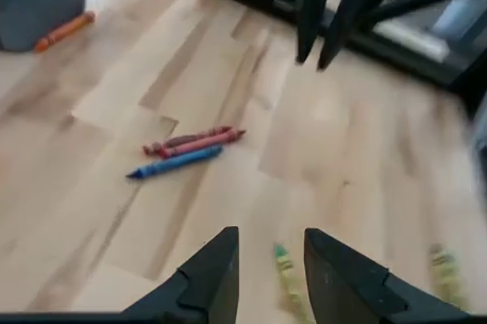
In this wrist-cam shot, is the grey bin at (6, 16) on the left or the right side of the fingers? Use a full sentence. -> With respect to the fingers, the grey bin is located on the left.
Estimate the distance from the fingertips to the blue crayon. A rough figure will do. Use a full sentence. -> The gap from the gripper tips to the blue crayon is around 199 mm.
State the up/down offset of the grey bin from the gripper's pointing line in the gripper's own frame. A rough figure will do. Use a full sentence. -> The up/down offset of the grey bin from the tool axis, in the tool frame, is 90 mm up.
